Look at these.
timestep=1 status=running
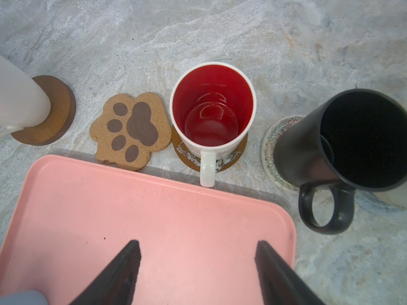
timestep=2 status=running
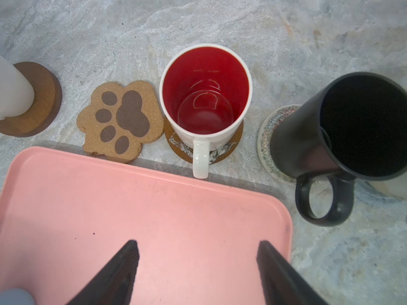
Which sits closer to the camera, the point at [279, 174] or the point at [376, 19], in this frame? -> Weighing the point at [279, 174] against the point at [376, 19] for camera distance, the nearer is the point at [279, 174].
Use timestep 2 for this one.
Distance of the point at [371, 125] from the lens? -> The picture puts the point at [371, 125] at a depth of 173 mm.
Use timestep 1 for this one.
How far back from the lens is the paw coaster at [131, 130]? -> As far as I can tell, the paw coaster at [131, 130] is 268 mm from the camera.
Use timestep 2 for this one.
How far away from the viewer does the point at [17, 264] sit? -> The point at [17, 264] has a depth from the camera of 224 mm.
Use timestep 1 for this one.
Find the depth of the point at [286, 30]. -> The estimated depth of the point at [286, 30] from the camera is 291 mm.
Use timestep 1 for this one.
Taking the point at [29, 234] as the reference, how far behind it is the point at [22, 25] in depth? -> Along the optical axis, the point at [22, 25] lies beyond the point at [29, 234] by 78 mm.
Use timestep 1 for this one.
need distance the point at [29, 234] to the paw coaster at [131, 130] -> Taking depth into account, the point at [29, 234] and the paw coaster at [131, 130] are 204 mm apart.
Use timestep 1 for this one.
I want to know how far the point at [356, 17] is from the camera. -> Seen from the camera, the point at [356, 17] lies at a depth of 289 mm.
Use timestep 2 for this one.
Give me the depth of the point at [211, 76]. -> The z-distance from the camera to the point at [211, 76] is 199 mm.
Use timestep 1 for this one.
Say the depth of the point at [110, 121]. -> Seen from the camera, the point at [110, 121] lies at a depth of 272 mm.
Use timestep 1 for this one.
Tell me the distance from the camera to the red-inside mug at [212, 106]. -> As far as I can tell, the red-inside mug at [212, 106] is 235 mm from the camera.
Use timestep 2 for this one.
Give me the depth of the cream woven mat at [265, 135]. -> The distance from the camera to the cream woven mat at [265, 135] is 243 mm.
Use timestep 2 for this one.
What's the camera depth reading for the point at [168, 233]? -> The distance between the lens and the point at [168, 233] is 229 mm.
